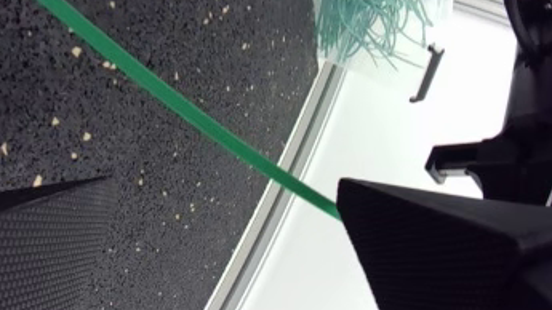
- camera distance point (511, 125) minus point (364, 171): -0.449 m
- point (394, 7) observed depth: 0.374 m
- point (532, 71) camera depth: 0.182 m
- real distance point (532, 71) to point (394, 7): 0.226 m
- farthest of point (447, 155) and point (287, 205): point (287, 205)
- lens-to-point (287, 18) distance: 0.346 m
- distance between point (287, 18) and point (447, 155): 0.210 m
